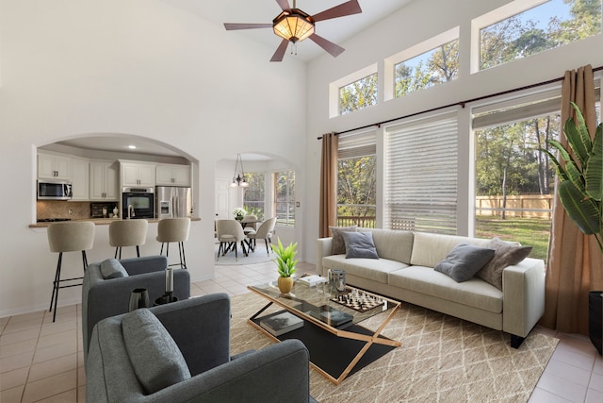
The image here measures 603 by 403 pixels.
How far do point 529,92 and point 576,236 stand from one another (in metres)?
1.68

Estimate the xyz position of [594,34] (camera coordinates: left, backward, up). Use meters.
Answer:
(-3.08, -3.02, 1.75)

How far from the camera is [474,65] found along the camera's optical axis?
12.6 feet

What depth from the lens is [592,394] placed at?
6.59 ft

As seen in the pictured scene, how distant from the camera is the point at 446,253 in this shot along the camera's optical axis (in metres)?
3.58

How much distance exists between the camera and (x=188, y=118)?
4.66 m

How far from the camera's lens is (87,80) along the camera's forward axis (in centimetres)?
384

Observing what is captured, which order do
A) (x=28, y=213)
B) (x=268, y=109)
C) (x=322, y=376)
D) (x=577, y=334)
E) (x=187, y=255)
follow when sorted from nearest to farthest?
(x=322, y=376) → (x=577, y=334) → (x=28, y=213) → (x=187, y=255) → (x=268, y=109)

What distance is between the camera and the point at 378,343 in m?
2.56

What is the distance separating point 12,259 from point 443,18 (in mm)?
6380

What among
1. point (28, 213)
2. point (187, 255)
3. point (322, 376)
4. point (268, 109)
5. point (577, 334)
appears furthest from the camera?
point (268, 109)

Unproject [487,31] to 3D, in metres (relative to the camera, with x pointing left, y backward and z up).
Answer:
(-2.48, -3.83, 2.26)

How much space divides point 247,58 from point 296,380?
18.0ft

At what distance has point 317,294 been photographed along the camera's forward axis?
2.80 metres

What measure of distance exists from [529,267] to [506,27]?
3.04 meters

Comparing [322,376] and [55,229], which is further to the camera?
[55,229]

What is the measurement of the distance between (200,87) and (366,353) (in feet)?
14.9

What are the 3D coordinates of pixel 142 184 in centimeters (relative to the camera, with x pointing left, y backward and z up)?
(425, -770, 45)

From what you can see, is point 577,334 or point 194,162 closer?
point 577,334

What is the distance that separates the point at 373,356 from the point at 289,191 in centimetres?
656

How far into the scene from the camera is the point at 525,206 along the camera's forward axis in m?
3.47

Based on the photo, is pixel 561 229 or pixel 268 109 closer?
pixel 561 229

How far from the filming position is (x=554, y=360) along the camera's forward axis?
95.4 inches
